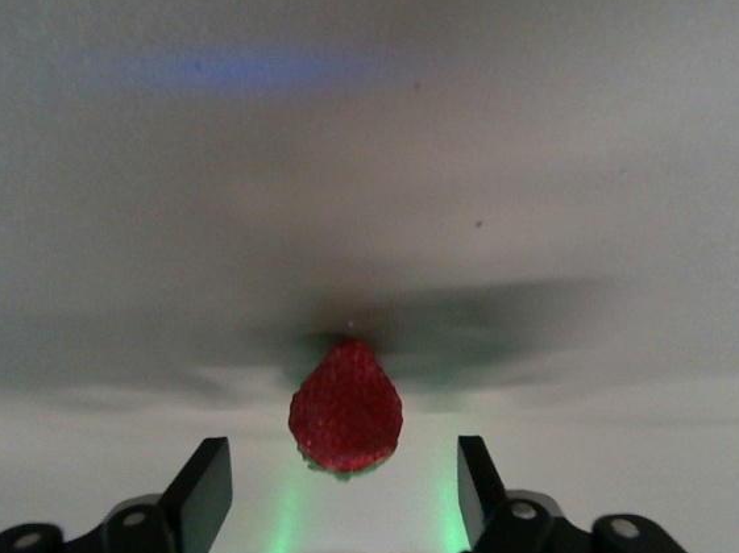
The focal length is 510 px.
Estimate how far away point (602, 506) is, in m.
0.262
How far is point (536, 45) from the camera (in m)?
0.078
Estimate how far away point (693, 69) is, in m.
0.081
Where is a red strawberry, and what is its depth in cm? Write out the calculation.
Pixel: (345, 411)
Endpoints: (316, 367), (374, 463)
Apparent span = sqrt((374 - 316)**2 + (463 - 367)**2) = 112 px
Real span ~ 3.1 cm
Depth = focal length * real span / apparent span = 510 * 3.1 / 112 = 14.1 cm
